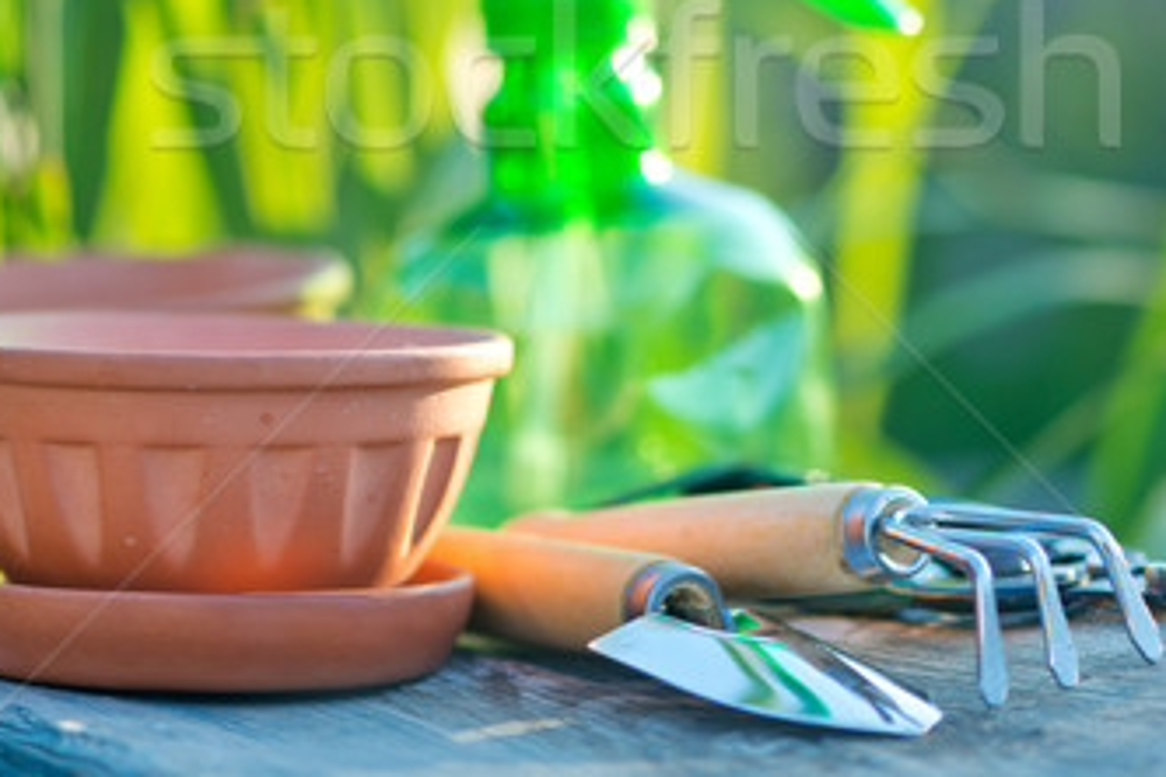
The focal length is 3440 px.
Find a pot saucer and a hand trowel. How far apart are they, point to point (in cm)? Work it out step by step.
Pot saucer: at (194, 635), depth ≈ 74.5 cm
Hand trowel: at (670, 631), depth ≈ 73.8 cm
Difference across the image ≈ 10.3 cm
Depth difference = 74.5 − 73.8 = 0.7 cm
Distance = √(difference across the image² + depth difference²) = √(10.3² + 0.7²) = 10.3 cm
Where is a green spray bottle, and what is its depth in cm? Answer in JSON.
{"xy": [583, 89], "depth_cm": 88.5}
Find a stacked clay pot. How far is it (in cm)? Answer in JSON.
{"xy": [204, 498], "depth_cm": 75.0}
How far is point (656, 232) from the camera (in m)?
0.890
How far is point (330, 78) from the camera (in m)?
1.135
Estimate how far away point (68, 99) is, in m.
1.068
